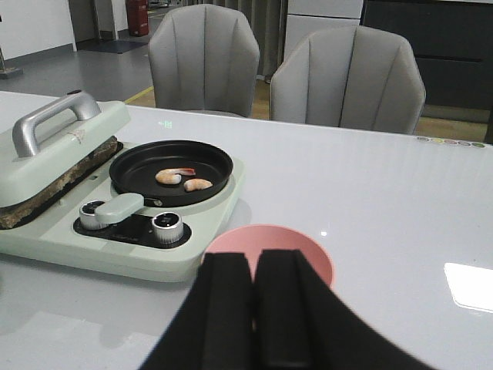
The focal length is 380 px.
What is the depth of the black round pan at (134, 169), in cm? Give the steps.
True span: about 15.8 cm
Edges: (109, 173), (230, 173)
Span in pixels = 230 - 109 = 121 px
Distance = focal length * true span / span in pixels = 380 * 15.8 / 121 = 49.6 cm
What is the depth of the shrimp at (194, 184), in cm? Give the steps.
True span: about 3.4 cm
Edges: (184, 186), (209, 182)
Span in pixels = sqrt((209 - 184)^2 + (186 - 182)^2) = 25 px
Distance = focal length * true span / span in pixels = 380 * 3.4 / 25 = 51.7 cm
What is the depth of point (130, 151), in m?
0.550
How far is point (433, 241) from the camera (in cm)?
52.2
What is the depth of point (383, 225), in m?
0.551
